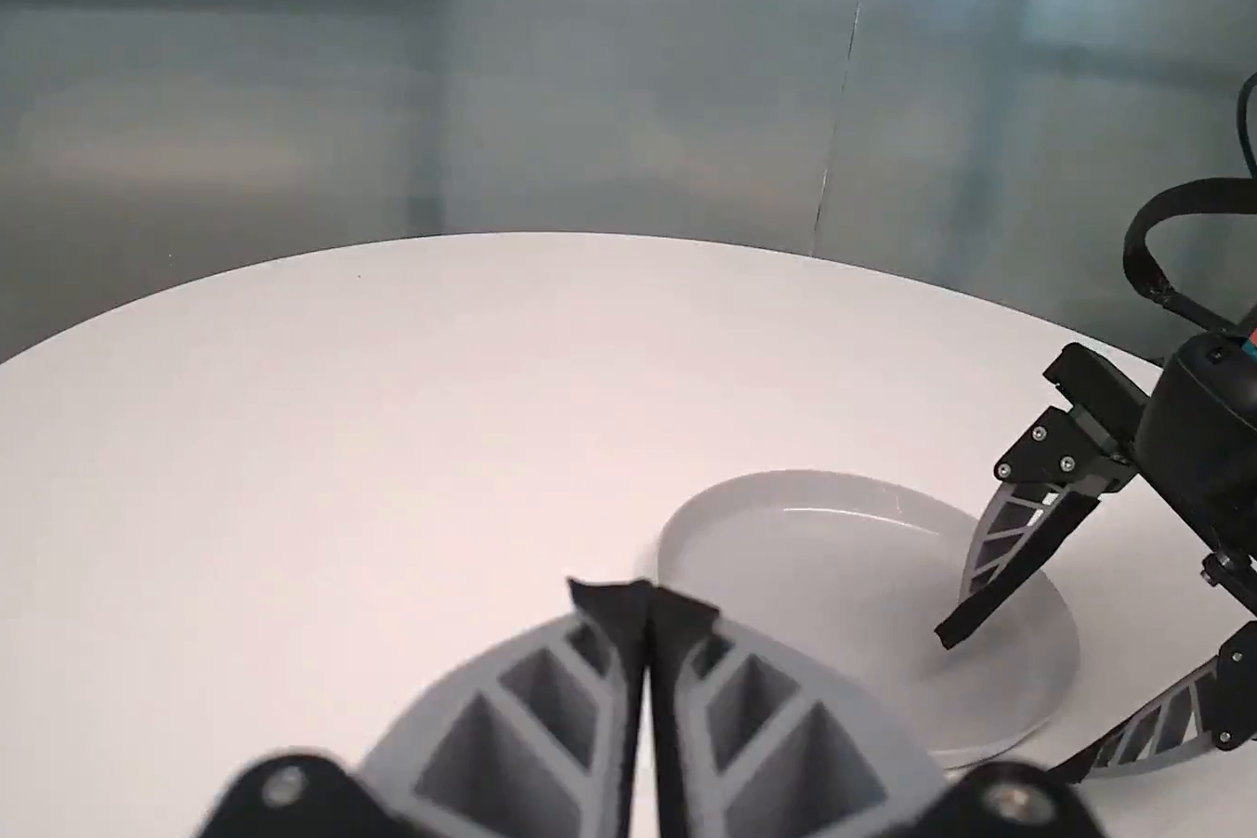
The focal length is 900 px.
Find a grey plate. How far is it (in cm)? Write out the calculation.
Pixel: (837, 562)
Endpoints: (716, 485), (1057, 707)
Size in the image = sqrt((1057 - 716)^2 + (707 - 485)^2) = 407 px
True size ≈ 18.4 cm
Distance = focal length * true size / size in the image = 900 * 18.4 / 407 = 40.7 cm
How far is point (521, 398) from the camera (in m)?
0.545
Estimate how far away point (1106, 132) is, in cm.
127.2
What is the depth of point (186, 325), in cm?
57.4
